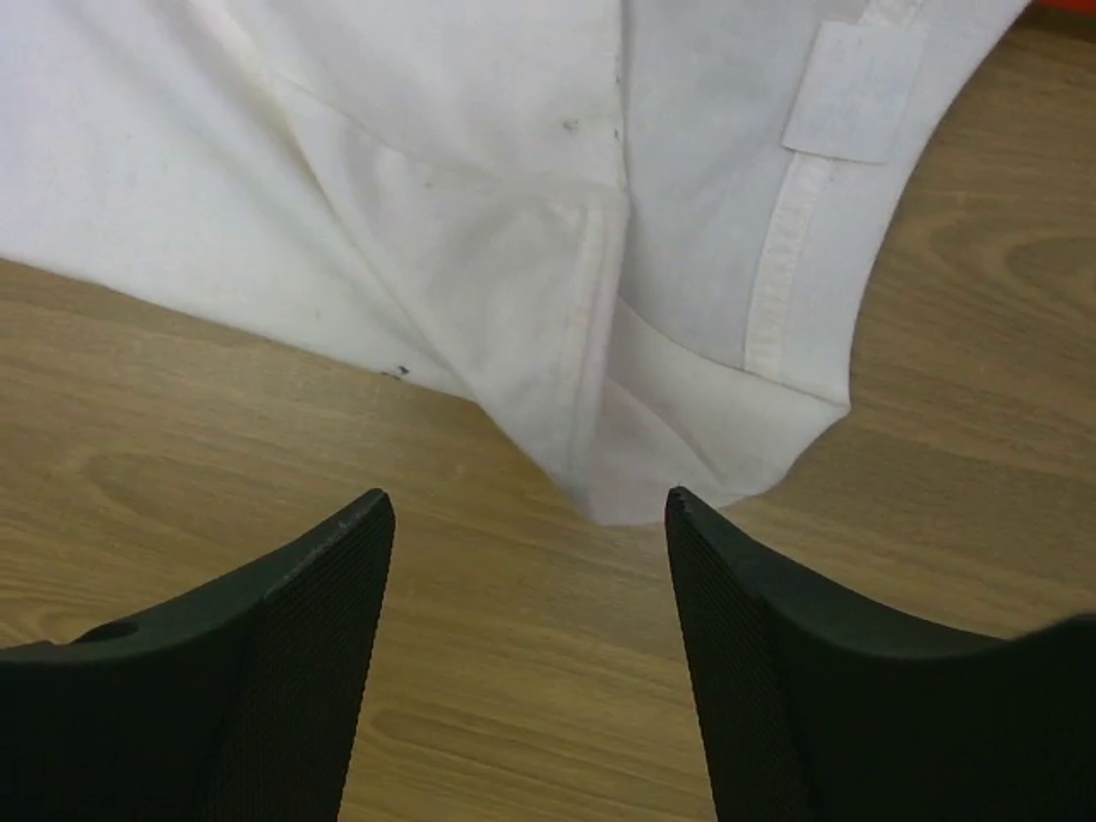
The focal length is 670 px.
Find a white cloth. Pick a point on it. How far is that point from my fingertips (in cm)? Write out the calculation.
Where the fingertips would meet: at (525, 503), depth ~ 14.9 cm
White cloth: at (389, 187), depth ~ 18.2 cm
Forward = object depth - fingertip depth = 18.2 - 14.9 = 3.3 cm
Right of the fingertips ~ -3.8 cm
Down from the fingertips ~ -8.1 cm
Distance = sqrt(forward**2 + right**2 + down**2) = sqrt(3.3**2 + (-3.8)**2 + (-8.1)**2) = 9.5 cm
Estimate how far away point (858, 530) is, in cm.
21.2
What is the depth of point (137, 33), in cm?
18.9
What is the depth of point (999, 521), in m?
0.207
